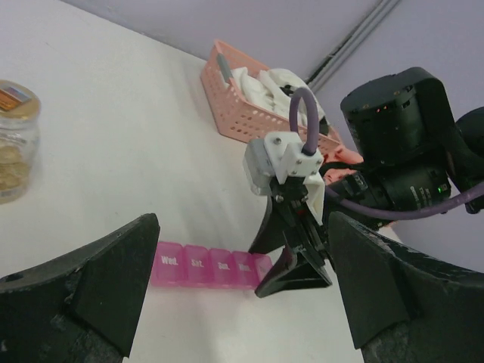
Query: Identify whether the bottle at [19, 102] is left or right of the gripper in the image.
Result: left
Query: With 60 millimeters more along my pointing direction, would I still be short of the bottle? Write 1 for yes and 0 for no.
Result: 1
